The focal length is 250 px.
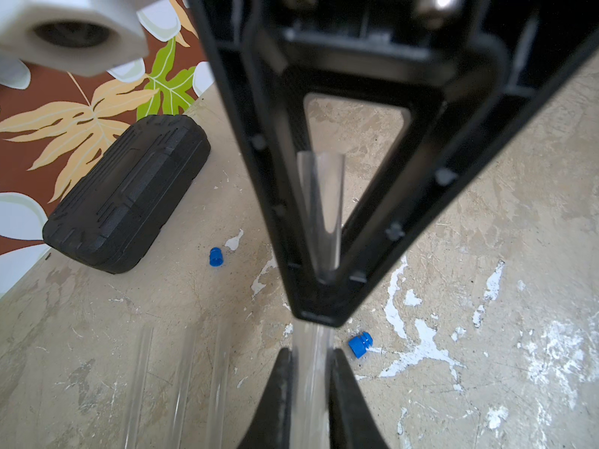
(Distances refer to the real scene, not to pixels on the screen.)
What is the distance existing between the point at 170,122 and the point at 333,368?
1.464 feet

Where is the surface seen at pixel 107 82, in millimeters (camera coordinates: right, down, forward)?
(-341, -237, 462)

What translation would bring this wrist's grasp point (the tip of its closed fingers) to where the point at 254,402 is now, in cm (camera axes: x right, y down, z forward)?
(-4.6, 10.7, 14.5)

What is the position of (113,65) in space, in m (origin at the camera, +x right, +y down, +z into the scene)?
(-0.067, -0.054, 0.094)

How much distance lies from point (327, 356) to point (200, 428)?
0.767 ft

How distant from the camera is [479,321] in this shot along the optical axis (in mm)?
220

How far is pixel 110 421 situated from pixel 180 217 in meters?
0.237

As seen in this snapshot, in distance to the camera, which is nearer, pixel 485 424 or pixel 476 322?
pixel 485 424

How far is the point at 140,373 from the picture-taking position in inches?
11.32

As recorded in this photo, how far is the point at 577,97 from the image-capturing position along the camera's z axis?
0.306 m

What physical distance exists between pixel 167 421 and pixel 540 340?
34.6 cm

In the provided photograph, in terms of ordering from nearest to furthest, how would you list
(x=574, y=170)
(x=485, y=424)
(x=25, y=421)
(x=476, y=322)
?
(x=485, y=424) → (x=476, y=322) → (x=574, y=170) → (x=25, y=421)

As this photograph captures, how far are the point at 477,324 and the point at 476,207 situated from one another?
12.0 cm

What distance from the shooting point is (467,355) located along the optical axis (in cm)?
21.1

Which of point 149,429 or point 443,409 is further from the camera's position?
point 149,429

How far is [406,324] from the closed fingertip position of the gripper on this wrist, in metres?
0.175

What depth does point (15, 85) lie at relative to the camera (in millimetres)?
380

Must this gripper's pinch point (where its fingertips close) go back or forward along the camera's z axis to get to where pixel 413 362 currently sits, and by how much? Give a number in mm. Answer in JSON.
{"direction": "forward", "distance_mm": 124}

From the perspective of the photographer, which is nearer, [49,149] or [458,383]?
[458,383]

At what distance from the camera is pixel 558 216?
24.4cm

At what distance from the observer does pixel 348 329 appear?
24.8 centimetres

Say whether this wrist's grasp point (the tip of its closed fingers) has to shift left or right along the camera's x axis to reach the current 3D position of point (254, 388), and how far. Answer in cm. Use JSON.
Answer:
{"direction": "left", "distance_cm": 4.8}

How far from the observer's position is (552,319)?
8.09 inches

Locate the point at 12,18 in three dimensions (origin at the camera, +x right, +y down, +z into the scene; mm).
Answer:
(-79, -53, 72)

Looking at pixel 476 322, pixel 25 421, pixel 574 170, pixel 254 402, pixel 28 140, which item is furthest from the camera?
pixel 28 140

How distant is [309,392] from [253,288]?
9.27 inches

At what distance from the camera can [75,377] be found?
1.013 ft
